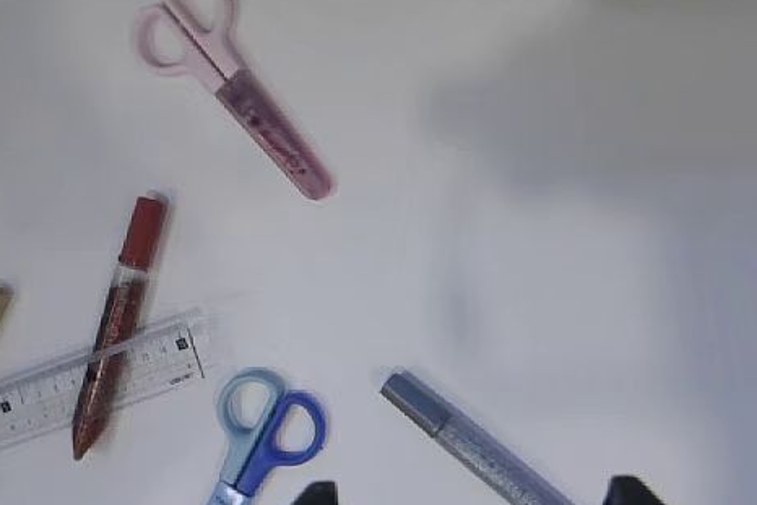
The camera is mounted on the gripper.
[request] To help someone find the silver pen @ (483, 455), should I tell them to look right of the pink scissors @ (208, 57) in the image?
[reply] Yes
[request] To bring the silver pen @ (483, 455) into the middle of the view after focusing on the blue scissors @ (255, 453), should I tell the operator to pan right or left?
[reply] Right
[request] Imagine arms parked at each side of the frame. Which arm, left or right, would need to stretch more to reach the pink scissors @ (208, 57)?
[reply] Right
[request] When a scanner sweeps this picture from top to bottom, does it reach the blue scissors @ (255, 453) later than the pink scissors @ (208, 57)?
[reply] Yes
